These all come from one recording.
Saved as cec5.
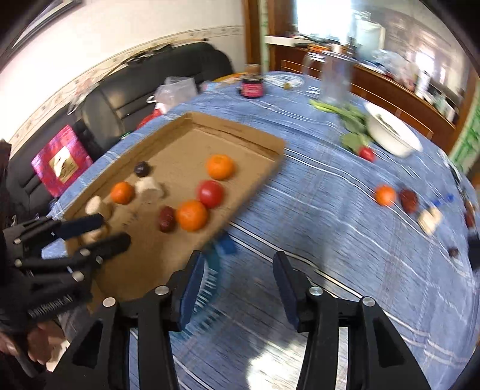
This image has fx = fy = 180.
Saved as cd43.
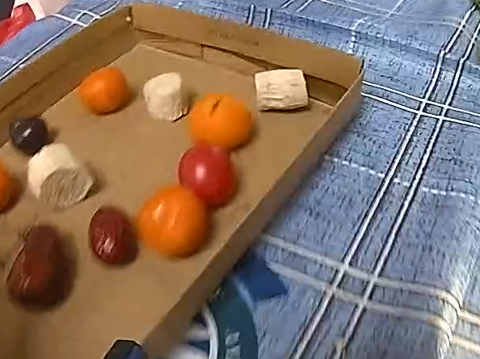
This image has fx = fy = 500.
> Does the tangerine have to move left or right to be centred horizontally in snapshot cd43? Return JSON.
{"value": "right"}
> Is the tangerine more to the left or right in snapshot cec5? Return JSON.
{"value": "left"}
